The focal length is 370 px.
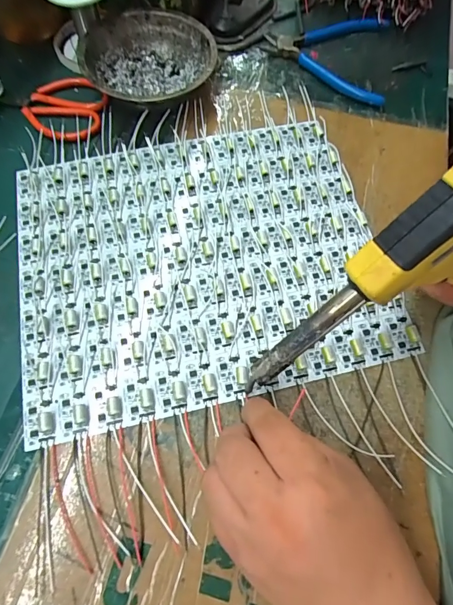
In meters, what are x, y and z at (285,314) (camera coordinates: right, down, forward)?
(0.045, 0.009, 0.278)

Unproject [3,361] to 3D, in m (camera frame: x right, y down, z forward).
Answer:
(-0.163, 0.043, 0.269)

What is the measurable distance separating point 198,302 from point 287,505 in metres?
0.158

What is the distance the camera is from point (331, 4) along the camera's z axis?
0.438 metres

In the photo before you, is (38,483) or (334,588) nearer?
(334,588)

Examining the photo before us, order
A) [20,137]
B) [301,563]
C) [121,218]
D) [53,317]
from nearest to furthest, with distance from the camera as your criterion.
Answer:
1. [301,563]
2. [53,317]
3. [121,218]
4. [20,137]

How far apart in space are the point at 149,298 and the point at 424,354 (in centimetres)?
21.4

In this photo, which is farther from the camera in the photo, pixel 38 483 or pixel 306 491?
pixel 38 483

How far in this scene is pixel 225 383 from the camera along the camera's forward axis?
0.872 ft

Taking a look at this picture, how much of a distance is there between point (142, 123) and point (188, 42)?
105mm

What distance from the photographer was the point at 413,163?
352 millimetres

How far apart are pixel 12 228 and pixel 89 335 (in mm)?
124

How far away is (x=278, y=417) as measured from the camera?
20.8 centimetres

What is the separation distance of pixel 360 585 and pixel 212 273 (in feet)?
0.699

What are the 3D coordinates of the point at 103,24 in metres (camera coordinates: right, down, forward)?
(-0.122, -0.276, 0.365)

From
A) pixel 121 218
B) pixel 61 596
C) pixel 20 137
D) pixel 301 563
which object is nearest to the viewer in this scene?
pixel 301 563

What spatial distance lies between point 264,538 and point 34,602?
14.9 cm

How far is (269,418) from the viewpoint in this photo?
0.683 ft

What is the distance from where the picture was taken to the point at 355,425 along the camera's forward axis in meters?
0.257

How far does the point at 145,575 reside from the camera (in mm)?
220

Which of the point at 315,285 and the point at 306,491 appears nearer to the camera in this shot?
the point at 306,491

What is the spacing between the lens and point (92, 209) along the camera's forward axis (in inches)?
12.51

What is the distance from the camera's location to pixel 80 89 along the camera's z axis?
37.7 cm
